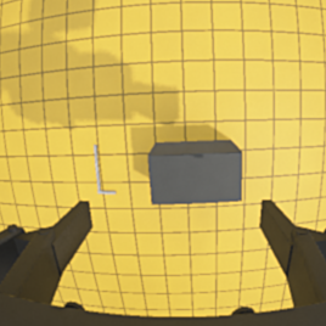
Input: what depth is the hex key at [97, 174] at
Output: Maybe 26.0 cm.
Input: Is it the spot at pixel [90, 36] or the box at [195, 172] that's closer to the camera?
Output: The box at [195, 172], I think.
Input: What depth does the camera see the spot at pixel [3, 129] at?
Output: 26.2 cm, roughly.
